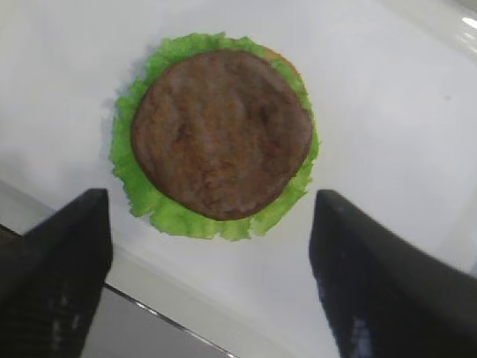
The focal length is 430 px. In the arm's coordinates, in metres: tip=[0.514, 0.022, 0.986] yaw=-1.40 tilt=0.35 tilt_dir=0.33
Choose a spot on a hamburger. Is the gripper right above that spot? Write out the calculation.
Hamburger: at (219, 141)
Going straight down, the gripper lands at: (222, 173)
Gap right in the image ≈ -0.001 m
Gap up in the image ≈ 0.016 m
Image right, in the arm's axes = (cos(yaw), sin(yaw)) = (cos(-1.40), sin(-1.40)) = (0.170, -0.985)
Image up, in the arm's axes = (-sin(yaw), cos(yaw)) = (0.985, 0.170)
Move = gap right × image right + gap up × image up = -0.001 × (0.170, -0.985) + 0.016 × (0.985, 0.170) = (0.016, 0.004) m
New position = tip + move = (0.514, 0.022) + (0.016, 0.004) = (0.530, 0.026) m
Distance to move = √(0.016² + 0.004²) = 0.016 m
Lined up (within 0.02 m)? 0.016 < 0.02, so yes
